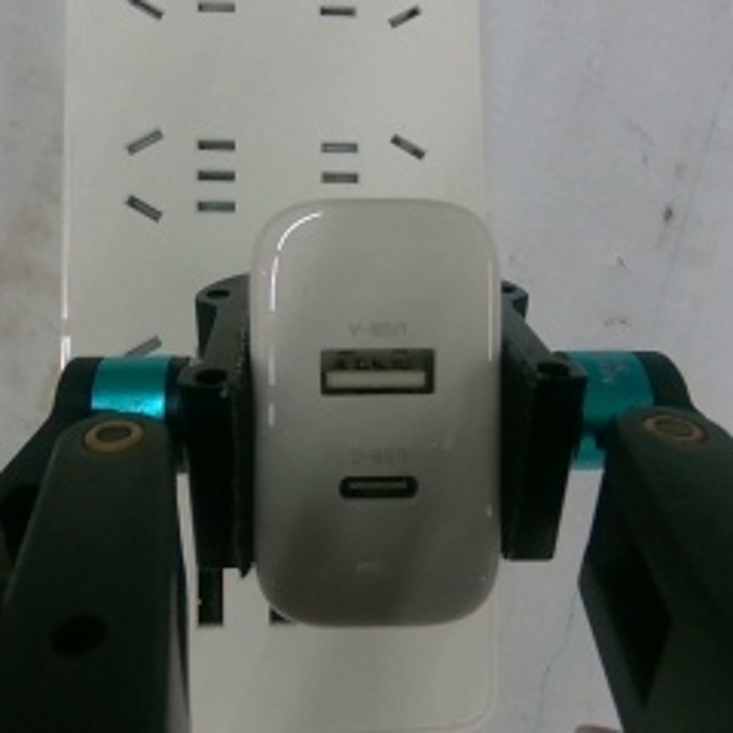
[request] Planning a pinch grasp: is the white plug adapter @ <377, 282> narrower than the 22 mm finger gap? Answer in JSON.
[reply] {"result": false}
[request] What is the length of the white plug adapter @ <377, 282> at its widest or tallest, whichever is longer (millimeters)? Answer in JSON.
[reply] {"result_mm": 57}
